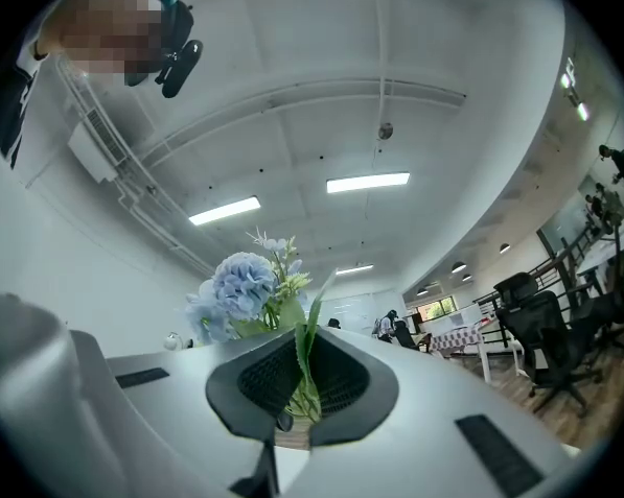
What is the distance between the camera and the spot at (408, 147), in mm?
2244 millimetres.

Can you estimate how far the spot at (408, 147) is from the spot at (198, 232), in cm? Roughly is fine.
I'd say 486 centimetres.

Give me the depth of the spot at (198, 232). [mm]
Maybe 3371 millimetres.

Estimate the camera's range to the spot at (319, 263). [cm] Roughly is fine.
Roughly 564 centimetres.

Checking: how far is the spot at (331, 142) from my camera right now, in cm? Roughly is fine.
About 220 centimetres.

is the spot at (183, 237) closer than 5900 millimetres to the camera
yes

